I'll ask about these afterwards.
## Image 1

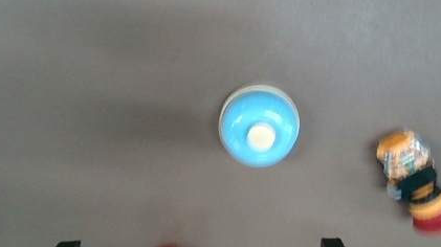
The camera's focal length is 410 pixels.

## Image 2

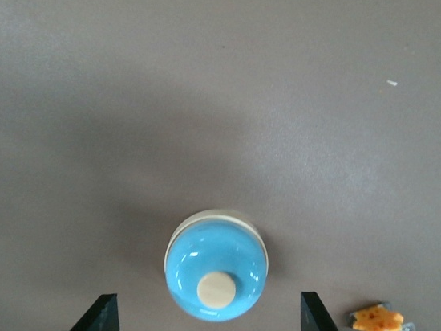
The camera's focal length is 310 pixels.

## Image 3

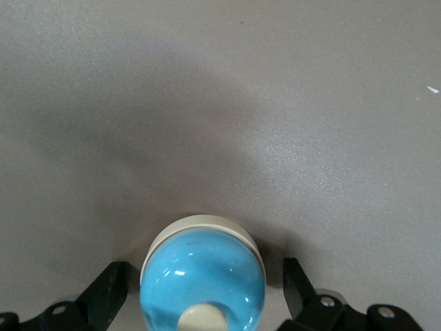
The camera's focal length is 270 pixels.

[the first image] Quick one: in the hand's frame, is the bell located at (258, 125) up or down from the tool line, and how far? Up by 25 mm.
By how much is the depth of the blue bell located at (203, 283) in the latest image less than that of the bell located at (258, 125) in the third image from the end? 187 mm.
